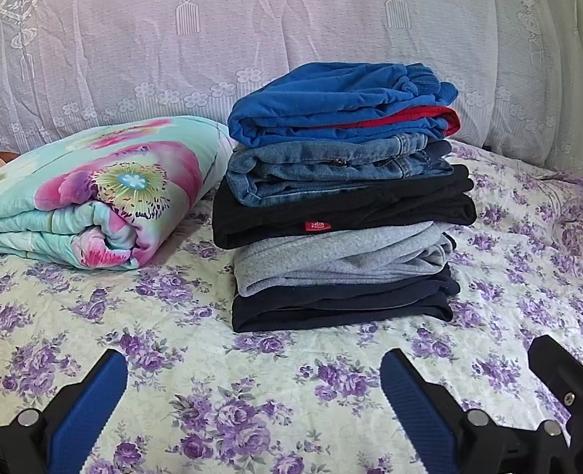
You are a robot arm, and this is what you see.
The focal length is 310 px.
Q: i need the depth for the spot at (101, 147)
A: It's about 0.410 m away.
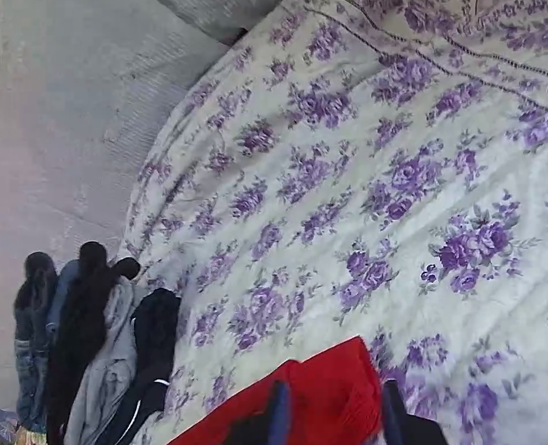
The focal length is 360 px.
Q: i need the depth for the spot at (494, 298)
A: It's about 0.141 m away.
